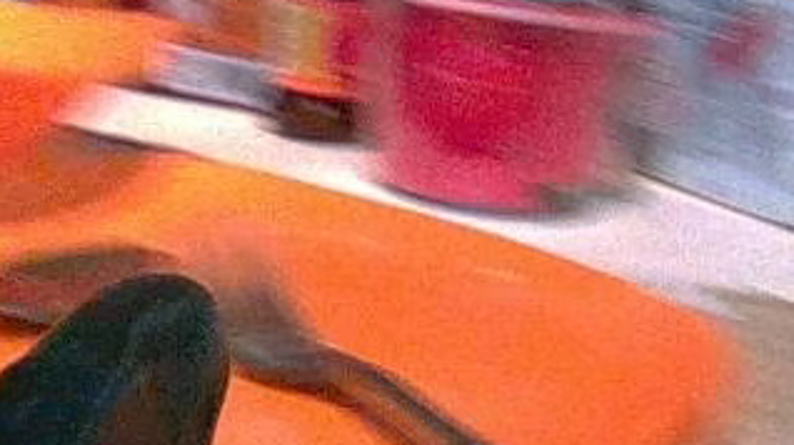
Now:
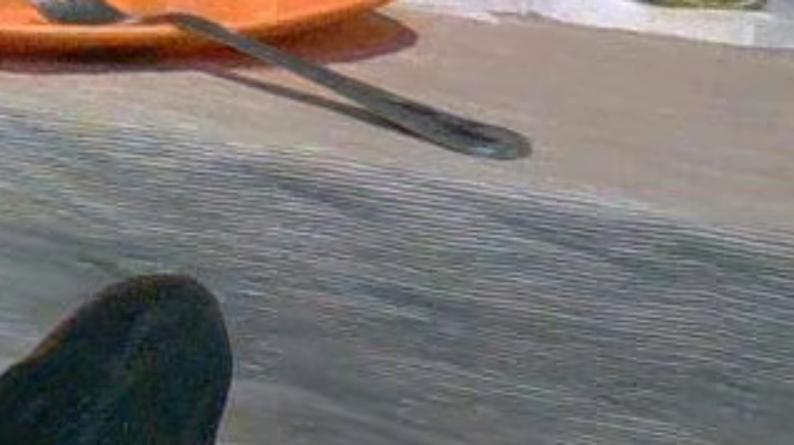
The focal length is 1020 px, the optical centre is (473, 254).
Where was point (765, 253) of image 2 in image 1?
out of view
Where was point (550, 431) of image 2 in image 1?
out of view
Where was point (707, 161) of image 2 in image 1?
out of view
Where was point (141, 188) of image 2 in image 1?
out of view
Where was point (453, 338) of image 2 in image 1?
out of view
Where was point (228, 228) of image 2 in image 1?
out of view
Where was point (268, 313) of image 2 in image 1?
out of view
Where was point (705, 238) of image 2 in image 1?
out of view
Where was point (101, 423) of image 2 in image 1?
on the gripper
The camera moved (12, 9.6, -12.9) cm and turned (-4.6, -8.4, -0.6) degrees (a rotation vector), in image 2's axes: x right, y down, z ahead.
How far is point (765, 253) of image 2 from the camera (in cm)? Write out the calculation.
In image 1: out of view, so can't triangulate
Depth ≈ 22.9 cm
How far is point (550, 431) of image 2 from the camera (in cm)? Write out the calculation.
In image 1: out of view, so can't triangulate
Depth ≈ 26.2 cm
